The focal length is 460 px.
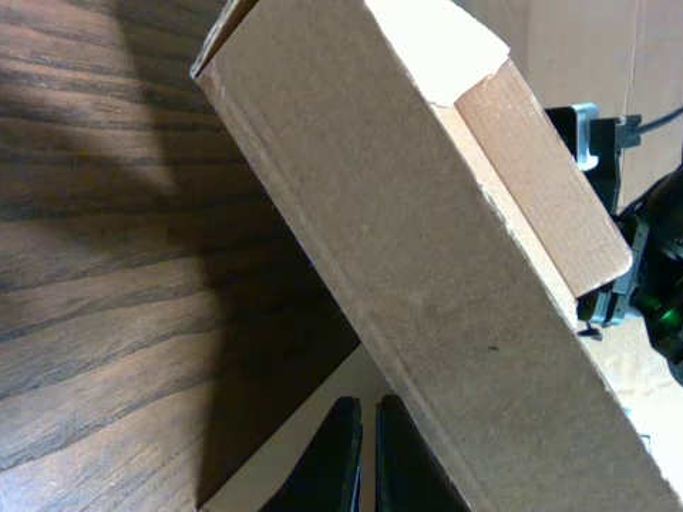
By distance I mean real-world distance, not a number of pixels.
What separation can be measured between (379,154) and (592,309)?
22.9cm

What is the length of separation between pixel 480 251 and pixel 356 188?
0.03 m

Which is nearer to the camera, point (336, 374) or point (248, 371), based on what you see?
point (248, 371)

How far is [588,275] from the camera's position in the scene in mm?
243

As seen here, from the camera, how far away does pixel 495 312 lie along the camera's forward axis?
0.08 m

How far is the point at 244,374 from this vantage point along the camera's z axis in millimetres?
156

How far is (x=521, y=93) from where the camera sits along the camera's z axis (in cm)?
22.6

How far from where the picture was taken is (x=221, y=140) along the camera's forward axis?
5.52 inches

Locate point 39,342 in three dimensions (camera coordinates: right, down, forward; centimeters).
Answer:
(-6.1, 1.8, 9.7)

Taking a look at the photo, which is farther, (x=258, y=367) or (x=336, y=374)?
(x=336, y=374)

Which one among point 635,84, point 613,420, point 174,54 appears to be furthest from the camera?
point 635,84

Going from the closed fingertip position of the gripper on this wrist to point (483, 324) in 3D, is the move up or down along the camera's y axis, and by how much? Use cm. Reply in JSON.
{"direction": "up", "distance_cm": 2.1}

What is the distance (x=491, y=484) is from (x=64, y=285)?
99 mm

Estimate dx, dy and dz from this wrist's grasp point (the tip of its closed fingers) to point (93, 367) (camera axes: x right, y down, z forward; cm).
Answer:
(-6.1, -0.8, 1.2)

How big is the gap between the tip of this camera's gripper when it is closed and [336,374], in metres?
0.13

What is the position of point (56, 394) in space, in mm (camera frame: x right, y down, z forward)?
(-60, 29, 100)

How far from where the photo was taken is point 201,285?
0.14m

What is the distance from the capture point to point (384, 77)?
0.08 metres

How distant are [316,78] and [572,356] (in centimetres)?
6.8

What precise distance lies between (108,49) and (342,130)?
0.203 feet

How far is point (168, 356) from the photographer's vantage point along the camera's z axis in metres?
0.13

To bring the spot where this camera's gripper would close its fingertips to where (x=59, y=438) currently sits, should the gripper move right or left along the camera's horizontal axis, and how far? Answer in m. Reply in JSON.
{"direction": "left", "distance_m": 0.065}

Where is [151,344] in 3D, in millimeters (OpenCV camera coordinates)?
(-49, 23, 121)

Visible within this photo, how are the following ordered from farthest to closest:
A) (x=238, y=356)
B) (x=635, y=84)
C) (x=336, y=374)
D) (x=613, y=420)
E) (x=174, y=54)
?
(x=635, y=84) → (x=336, y=374) → (x=238, y=356) → (x=174, y=54) → (x=613, y=420)

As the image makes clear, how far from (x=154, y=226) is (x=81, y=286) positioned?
0.077 ft

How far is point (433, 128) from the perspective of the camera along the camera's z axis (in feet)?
0.25

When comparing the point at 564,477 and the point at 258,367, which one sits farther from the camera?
the point at 258,367
